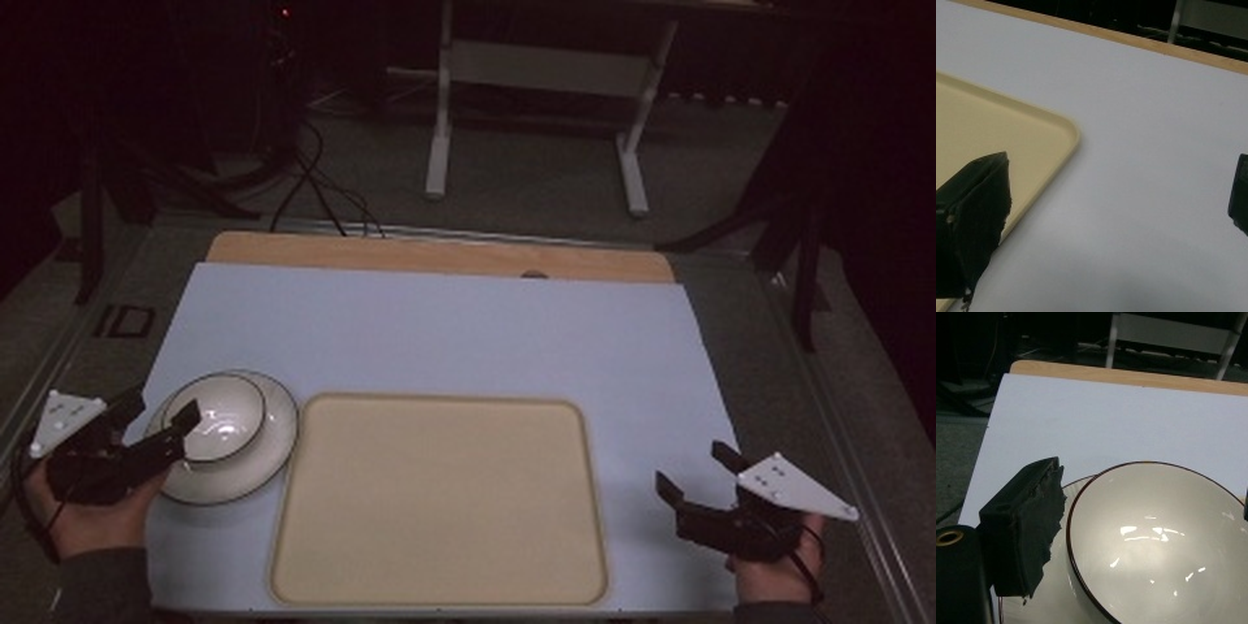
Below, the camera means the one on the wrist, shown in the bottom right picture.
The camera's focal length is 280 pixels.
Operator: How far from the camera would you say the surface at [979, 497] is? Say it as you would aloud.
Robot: twenty-five centimetres
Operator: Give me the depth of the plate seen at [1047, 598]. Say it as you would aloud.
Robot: nineteen centimetres
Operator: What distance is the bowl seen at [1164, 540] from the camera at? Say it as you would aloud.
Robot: twenty-two centimetres
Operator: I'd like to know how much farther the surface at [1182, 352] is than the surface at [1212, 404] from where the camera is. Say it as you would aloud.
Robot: one hundred sixty-eight centimetres
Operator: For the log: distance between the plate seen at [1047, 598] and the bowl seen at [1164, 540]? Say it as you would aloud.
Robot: ten centimetres
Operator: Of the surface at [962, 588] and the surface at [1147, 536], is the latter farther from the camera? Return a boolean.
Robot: true
